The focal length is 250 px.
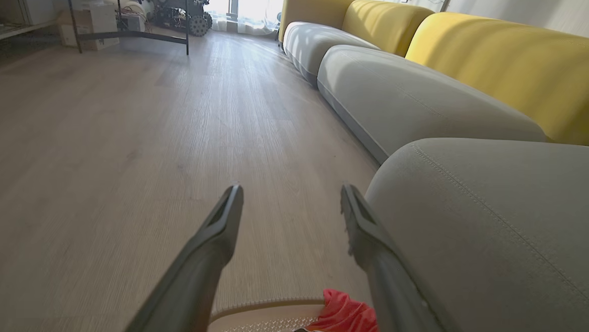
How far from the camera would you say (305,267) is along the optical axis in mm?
604

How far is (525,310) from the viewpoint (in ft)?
0.961

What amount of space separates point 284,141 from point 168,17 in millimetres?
2488

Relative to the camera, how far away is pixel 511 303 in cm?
30.7

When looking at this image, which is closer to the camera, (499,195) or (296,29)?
(499,195)

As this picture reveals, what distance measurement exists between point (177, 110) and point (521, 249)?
1.255 meters

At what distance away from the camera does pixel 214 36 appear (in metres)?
2.716

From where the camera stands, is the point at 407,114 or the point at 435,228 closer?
the point at 435,228

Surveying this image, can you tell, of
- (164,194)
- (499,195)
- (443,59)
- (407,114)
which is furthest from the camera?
(443,59)

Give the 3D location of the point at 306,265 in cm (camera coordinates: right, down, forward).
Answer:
(3.0, 24.5, 61.0)

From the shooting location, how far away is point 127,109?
3.557 ft

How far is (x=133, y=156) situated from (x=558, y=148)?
4.003 feet

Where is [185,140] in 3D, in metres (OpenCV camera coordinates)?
(-0.423, -0.098, 0.962)

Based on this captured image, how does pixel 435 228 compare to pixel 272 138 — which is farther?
pixel 272 138

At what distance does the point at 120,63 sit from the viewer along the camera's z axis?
61.00 inches

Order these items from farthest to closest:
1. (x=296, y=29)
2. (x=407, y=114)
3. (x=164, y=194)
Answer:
(x=296, y=29), (x=407, y=114), (x=164, y=194)

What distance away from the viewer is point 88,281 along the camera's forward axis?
1.610 feet

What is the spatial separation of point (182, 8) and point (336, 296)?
3.107m

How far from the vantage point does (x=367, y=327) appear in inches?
14.48

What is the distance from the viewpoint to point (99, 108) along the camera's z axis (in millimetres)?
1046

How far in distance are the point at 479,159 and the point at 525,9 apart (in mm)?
1464

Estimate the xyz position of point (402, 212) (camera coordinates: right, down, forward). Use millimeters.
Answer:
(221, 96, 500)

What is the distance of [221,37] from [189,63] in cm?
116.8
